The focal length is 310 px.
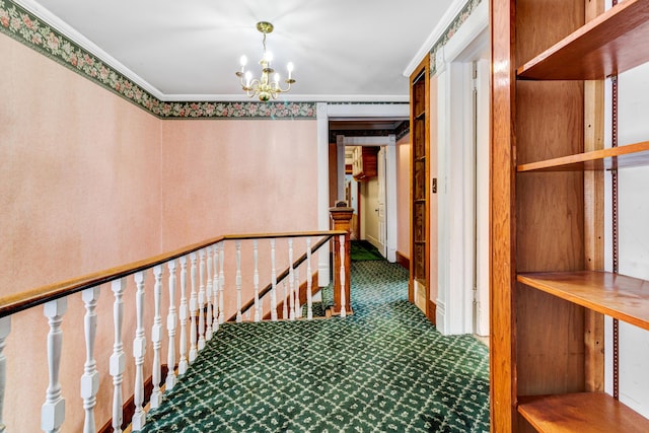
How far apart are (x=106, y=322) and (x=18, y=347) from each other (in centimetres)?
88

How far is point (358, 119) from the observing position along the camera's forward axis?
4.61 metres

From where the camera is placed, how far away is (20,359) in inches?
83.0

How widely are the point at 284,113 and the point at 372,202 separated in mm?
4358

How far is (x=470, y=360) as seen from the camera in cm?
210

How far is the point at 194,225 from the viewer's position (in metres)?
4.34

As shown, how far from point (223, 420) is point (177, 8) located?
271cm

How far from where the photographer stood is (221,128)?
4348mm

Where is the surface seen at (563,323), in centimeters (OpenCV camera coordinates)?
(87, 39, 114)

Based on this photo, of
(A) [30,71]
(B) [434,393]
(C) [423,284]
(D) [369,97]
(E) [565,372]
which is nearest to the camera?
(E) [565,372]

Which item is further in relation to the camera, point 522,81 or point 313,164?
point 313,164

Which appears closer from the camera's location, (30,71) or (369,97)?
(30,71)

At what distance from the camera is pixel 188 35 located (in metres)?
2.68

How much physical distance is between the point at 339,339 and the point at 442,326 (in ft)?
2.78

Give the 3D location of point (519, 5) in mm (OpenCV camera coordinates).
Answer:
(694, -750, 1116)

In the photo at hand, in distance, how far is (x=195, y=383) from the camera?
185 centimetres

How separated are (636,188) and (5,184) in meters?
3.28

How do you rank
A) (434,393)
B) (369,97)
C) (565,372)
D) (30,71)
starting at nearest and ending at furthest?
(565,372)
(434,393)
(30,71)
(369,97)

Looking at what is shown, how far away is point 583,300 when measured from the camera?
827mm

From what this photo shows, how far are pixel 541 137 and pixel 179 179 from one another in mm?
4219

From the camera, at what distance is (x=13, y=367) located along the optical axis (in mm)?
2062

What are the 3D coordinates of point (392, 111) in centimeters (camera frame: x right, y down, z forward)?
(97, -150, 445)

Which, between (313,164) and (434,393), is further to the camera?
(313,164)
